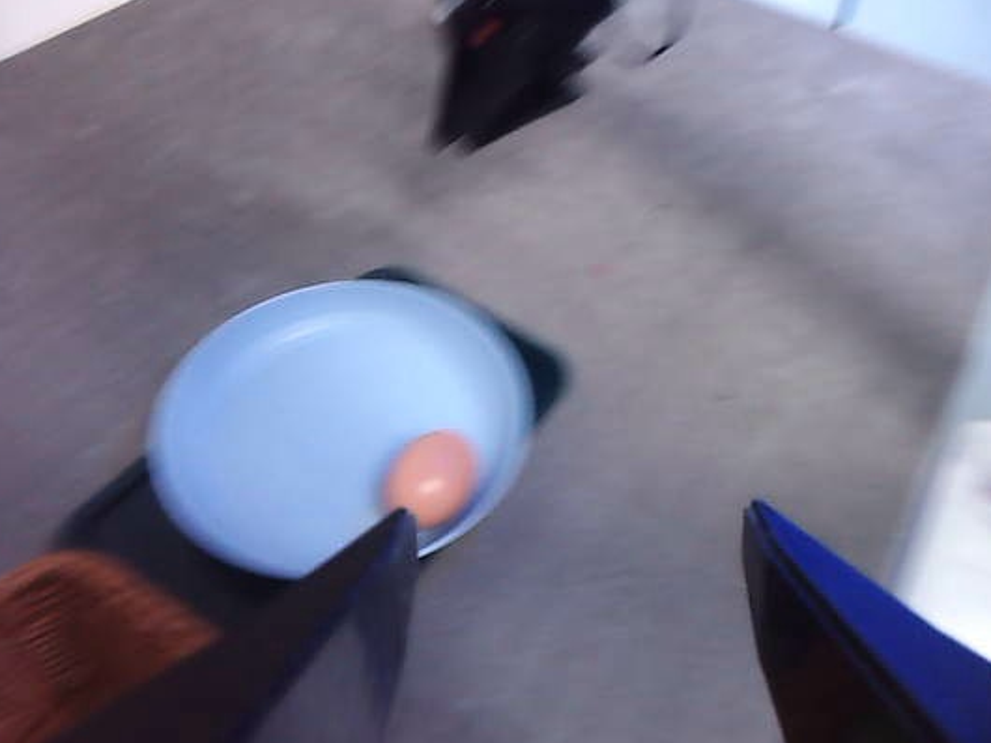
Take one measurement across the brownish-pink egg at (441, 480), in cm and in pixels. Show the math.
True span ≈ 4.6 cm
Opposite edges: (399, 456), (470, 498)
Span in pixels = √((470 − 399)² + (498 − 456)²) = 82 px
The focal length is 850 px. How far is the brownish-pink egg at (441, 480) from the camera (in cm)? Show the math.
Distance from the camera = focal length × true span ÷ span in pixels = 850 × 4.6 ÷ 82 = 47.7 cm
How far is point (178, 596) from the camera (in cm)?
43.6
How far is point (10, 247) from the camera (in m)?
0.585
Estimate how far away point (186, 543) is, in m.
0.455
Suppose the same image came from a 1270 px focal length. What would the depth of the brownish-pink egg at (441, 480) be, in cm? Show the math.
Distance from the camera = focal length × true span ÷ span in pixels = 1270 × 4.6 ÷ 82 = 71.2 cm
